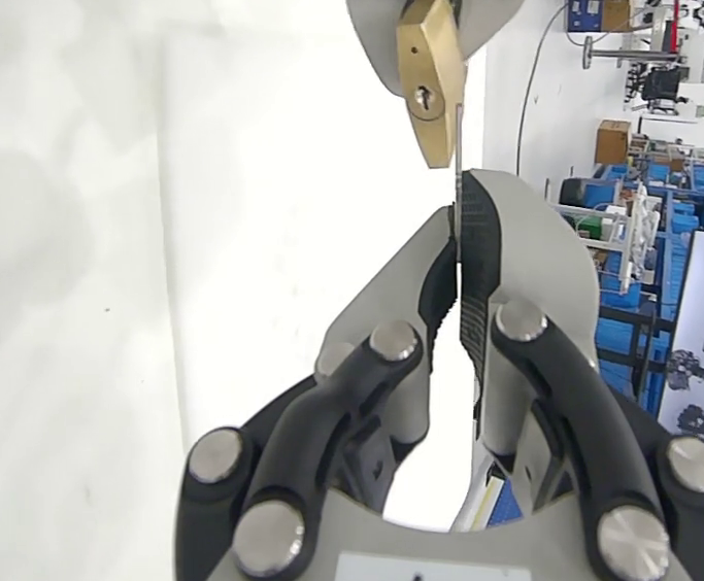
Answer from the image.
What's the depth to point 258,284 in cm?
29.4cm
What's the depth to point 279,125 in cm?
27.1cm
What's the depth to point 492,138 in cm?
232.1cm
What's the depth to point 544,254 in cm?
9.6cm
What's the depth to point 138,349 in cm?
24.5cm
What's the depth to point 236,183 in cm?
26.0cm
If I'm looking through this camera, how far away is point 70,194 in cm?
20.1cm
